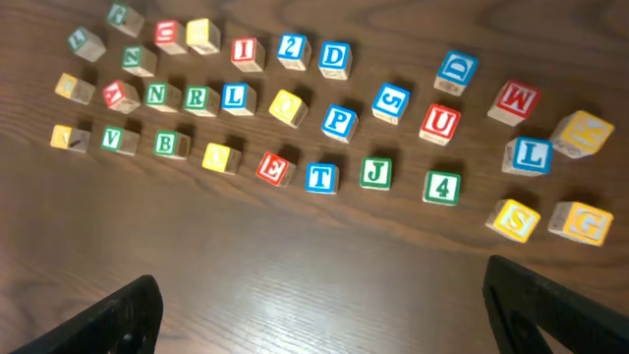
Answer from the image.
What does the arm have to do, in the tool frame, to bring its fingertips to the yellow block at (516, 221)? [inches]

Right 7.3 inches; down 3.4 inches; forward 6.9 inches.

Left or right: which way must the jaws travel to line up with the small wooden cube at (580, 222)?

Right.

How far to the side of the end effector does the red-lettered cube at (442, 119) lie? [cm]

Right 12.8 centimeters.

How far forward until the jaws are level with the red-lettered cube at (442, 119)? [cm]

Approx. 23.7 centimeters.

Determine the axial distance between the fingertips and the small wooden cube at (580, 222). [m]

Approx. 0.163 meters.

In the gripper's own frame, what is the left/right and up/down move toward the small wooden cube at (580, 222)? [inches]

Right 9.2 inches; down 3.2 inches.

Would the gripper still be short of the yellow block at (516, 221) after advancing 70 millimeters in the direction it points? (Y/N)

Y.

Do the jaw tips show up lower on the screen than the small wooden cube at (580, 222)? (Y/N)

Y.

